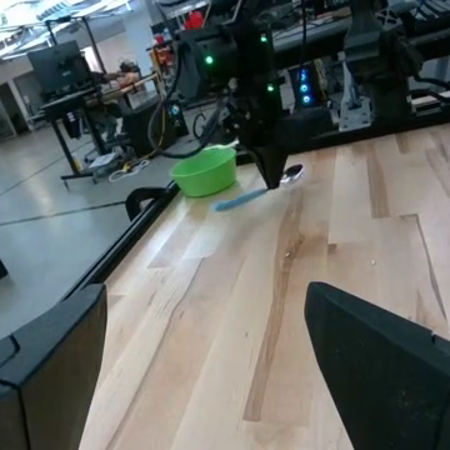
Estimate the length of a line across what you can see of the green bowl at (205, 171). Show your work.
Actual span: about 10.8 cm
Edge pixels: (178, 185), (235, 159)
Span in pixels = sqrt((235 - 178)^2 + (185 - 159)^2) = 63 px
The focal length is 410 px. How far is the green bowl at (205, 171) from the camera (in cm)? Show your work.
Distance from the camera = focal length * actual span / span in pixels = 410 * 10.8 / 63 = 70.3 cm
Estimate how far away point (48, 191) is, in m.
4.884
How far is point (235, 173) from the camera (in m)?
0.749
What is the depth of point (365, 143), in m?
0.670
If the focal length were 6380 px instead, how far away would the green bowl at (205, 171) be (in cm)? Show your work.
Distance from the camera = focal length * actual span / span in pixels = 6380 * 10.8 / 63 = 1093.7 cm
